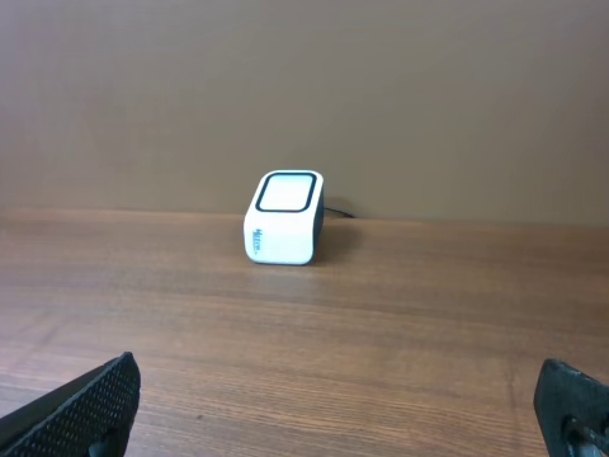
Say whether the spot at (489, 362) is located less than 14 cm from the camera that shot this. No
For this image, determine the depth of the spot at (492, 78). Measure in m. About 0.509 m
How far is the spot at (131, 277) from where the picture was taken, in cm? About 53.5 cm
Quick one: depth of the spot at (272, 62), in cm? About 57.9 cm
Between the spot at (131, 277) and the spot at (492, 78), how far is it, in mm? About 526 mm
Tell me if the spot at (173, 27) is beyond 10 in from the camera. Yes
